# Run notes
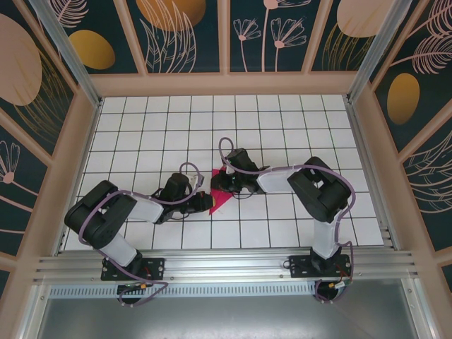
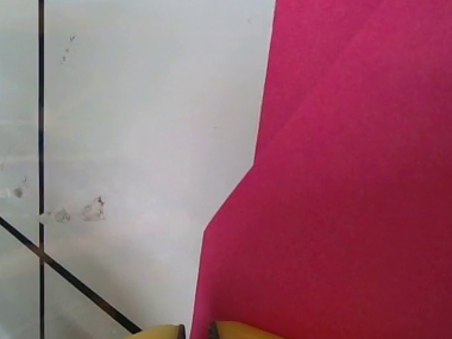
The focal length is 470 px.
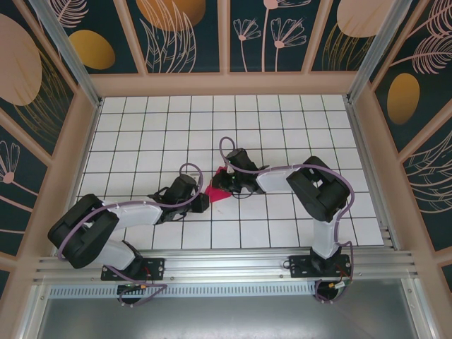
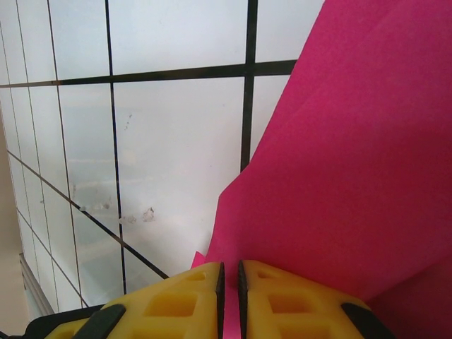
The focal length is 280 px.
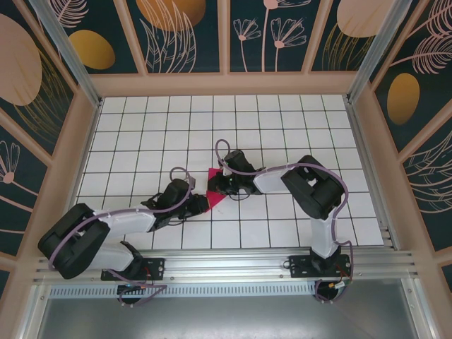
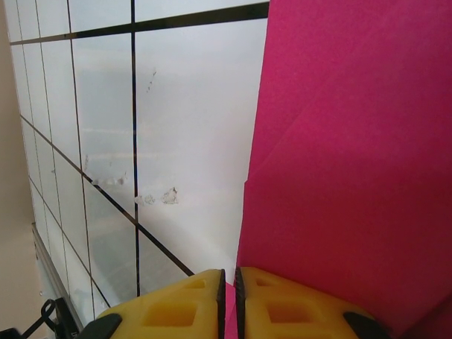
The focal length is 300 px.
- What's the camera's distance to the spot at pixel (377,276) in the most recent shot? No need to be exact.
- About 63 mm.
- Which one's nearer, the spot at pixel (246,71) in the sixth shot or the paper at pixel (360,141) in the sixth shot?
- The paper at pixel (360,141) in the sixth shot is closest.
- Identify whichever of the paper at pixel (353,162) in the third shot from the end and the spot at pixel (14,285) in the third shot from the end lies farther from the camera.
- My answer is the spot at pixel (14,285) in the third shot from the end.
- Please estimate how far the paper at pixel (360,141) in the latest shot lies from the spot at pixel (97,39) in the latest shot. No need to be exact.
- They're about 162 mm apart.
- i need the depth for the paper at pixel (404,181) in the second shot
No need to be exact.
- Somewhere near 67 mm.
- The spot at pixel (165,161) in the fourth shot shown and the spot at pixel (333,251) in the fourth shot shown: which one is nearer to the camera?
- The spot at pixel (333,251) in the fourth shot shown.
